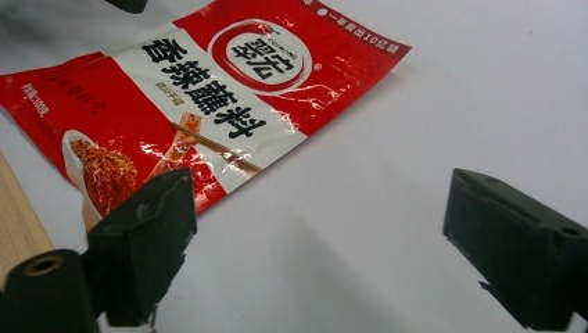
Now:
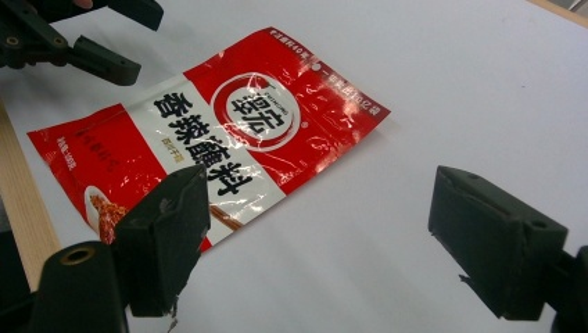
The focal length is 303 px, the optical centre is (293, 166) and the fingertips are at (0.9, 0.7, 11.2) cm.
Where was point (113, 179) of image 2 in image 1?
[99, 122]
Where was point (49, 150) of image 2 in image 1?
[12, 98]
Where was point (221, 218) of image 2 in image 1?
[235, 162]
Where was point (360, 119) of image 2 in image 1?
[377, 59]
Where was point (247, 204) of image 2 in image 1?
[264, 147]
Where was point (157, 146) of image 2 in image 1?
[151, 89]
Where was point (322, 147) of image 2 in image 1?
[339, 89]
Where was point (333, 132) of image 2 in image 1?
[349, 73]
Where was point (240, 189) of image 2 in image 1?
[254, 132]
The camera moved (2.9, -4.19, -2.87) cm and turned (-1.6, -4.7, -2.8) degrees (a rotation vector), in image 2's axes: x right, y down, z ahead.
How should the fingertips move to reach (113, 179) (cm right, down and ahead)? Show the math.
In image 1: (99, 122)
Lens distortion: small
With the camera's turn undone = (99, 122) rotated by (1.6, 4.7, 2.8) degrees = (134, 107)
Shift in y = 107 − 179 = -72 px
Pixels from centre = 107 − 166 = -59 px
Depth = (focal length × move down − pixels from centre × move ahead) / shift = (303 × (-4.19) − (-59) × (-2.87)) / (-72) = (-1269.57 − 169.33) / (-72) = -1438.9 / (-72) = 20.0 cm
Right of the camera = (x − centre x) × depth / focal length = (113 − 293) × 20.0 / 303 = -11.9 cm
Down from the camera = (y − centre y) × depth / focal length = (179 − 166) × 20.0 / 303 = 0.9 cm
Offset = (right, down, depth) − fingertips = (-11.9, 0.9, 20.0) − (0.9, 0.7, 11.2) = (-12.8, 0.2, 8.8) cm
Between the fingers? no
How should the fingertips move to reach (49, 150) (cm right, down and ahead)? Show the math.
In image 1: (12, 98)
Lens distortion: small
With the camera's turn undone = (12, 98) rotated by (1.6, 4.7, 2.8) degrees = (57, 82)
Shift in y = 82 − 150 = -68 px
Pixels from centre = 82 − 166 = -84 px
Depth = (focal length × move down − pixels from centre × move ahead) / shift = (303 × (-4.19) − (-84) × (-2.87)) / (-68) = (-1269.57 − 241.08) / (-68) = -1510.65 / (-68) = 22.2 cm
Right of the camera ≈ -18.1 cm
Down from the camera ≈ -1.2 cm
Offset = (right, down, depth) − fingertips = (-18.1, -1.2, 22.2) − (0.9, 0.7, 11.2) = (-19.0, -1.9, 11.0) cm
Between the fingers? no
